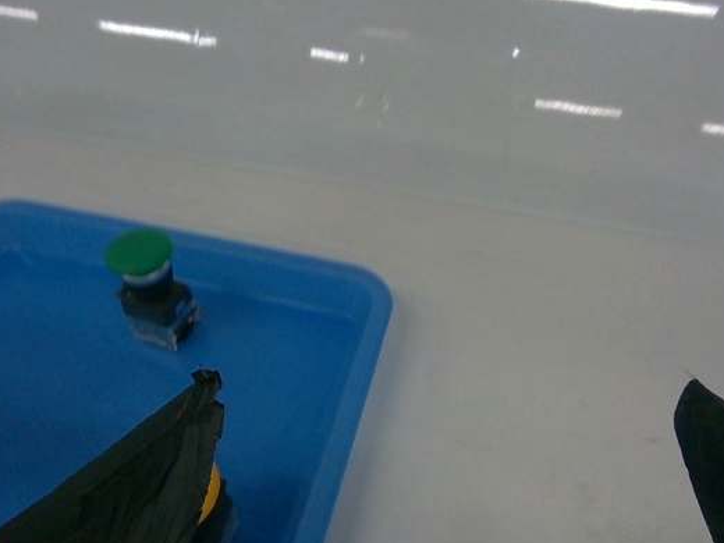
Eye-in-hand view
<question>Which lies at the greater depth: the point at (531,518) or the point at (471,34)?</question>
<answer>The point at (471,34)</answer>
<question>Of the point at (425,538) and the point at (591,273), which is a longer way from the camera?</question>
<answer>The point at (591,273)</answer>
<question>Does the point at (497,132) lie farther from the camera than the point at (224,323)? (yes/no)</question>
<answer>Yes</answer>
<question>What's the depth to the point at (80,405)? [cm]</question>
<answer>34.4cm</answer>
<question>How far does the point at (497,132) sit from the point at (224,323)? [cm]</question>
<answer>28.1cm</answer>
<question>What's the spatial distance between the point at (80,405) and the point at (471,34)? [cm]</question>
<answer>39.8cm</answer>
